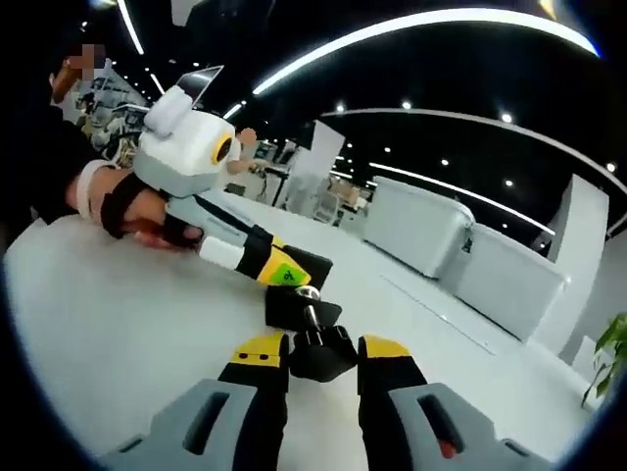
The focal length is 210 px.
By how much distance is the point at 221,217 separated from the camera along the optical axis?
158 millimetres

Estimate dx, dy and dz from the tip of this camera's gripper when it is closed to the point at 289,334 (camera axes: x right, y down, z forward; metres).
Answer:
(-0.037, 0.018, 0.014)

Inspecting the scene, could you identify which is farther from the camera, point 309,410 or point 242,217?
point 242,217

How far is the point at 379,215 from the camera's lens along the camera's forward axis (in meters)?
0.82

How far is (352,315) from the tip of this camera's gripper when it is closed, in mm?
94

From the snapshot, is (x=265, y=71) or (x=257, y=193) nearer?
(x=257, y=193)

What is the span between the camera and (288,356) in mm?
89

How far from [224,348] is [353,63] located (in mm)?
3432

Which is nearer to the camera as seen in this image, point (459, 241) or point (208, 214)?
point (208, 214)

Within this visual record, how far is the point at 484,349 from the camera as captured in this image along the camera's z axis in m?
0.23

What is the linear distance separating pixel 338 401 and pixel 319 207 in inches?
139.43

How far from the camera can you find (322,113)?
13.553 feet

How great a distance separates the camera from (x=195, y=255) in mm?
182

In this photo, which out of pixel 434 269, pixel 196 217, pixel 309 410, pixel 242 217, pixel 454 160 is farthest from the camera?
pixel 454 160

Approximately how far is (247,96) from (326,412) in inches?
207.42

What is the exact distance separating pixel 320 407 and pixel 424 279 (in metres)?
0.62

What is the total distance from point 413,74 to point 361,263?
292.1 cm

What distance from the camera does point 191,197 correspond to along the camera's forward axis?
0.429 feet

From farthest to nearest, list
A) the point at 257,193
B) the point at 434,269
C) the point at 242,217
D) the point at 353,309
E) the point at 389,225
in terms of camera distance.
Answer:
1. the point at 257,193
2. the point at 389,225
3. the point at 434,269
4. the point at 353,309
5. the point at 242,217

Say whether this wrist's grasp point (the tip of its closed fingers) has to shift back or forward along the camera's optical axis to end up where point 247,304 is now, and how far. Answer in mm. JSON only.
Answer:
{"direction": "forward", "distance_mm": 27}

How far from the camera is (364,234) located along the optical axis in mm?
879

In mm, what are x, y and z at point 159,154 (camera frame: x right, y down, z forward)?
(-105, -52, 93)

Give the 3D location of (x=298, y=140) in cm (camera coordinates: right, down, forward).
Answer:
(-23.8, -89.0, 178.1)

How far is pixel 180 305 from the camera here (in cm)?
11.2

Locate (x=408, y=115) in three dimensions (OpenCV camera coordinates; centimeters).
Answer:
(156.3, -224.3, 314.0)

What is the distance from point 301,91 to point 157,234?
15.006ft

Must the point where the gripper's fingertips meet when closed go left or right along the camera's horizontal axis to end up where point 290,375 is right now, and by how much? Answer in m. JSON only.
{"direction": "left", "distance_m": 0.032}
